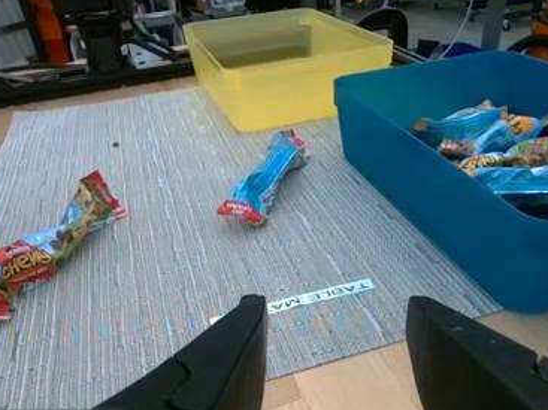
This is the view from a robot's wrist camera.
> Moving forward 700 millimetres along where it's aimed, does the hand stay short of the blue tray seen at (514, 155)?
nope
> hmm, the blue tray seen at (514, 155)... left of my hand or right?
right
